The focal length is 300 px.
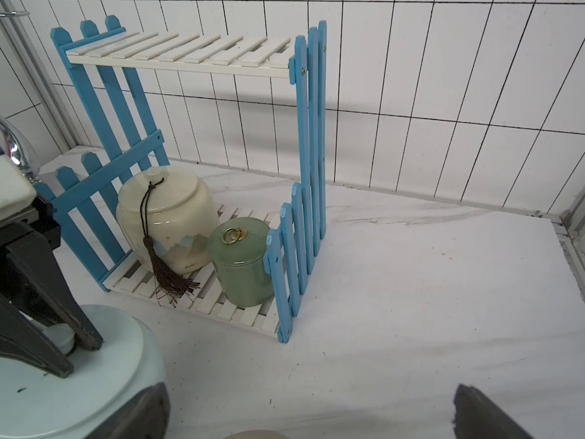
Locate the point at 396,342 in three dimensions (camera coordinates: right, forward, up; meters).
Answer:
(0.134, 0.366, -0.147)

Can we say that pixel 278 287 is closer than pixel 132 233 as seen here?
Yes

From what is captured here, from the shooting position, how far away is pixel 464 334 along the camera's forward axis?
367 mm

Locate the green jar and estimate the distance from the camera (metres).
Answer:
[240,262], 0.350 metres

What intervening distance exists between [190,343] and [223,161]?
1.533ft

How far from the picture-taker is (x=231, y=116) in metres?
0.68

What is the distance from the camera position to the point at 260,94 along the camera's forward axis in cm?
62.7

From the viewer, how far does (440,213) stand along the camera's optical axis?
0.55 m

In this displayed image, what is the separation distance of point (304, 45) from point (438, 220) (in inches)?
15.49

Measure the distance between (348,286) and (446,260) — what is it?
0.17 metres

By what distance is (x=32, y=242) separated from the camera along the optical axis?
0.20 m

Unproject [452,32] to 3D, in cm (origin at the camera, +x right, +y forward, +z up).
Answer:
(24.1, 44.2, 25.9)

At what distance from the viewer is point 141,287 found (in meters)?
0.45

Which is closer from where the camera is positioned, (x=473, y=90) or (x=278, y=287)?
(x=278, y=287)

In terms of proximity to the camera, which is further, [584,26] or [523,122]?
[523,122]

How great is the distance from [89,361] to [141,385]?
0.04 meters

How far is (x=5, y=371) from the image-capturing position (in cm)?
20.3

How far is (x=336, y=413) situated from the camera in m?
0.31
